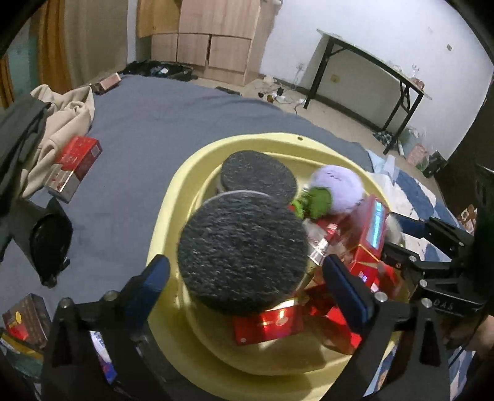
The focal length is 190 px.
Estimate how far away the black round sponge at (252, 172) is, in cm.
14.5
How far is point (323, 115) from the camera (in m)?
1.40
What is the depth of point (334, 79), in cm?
136.6
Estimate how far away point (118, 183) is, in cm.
16.5
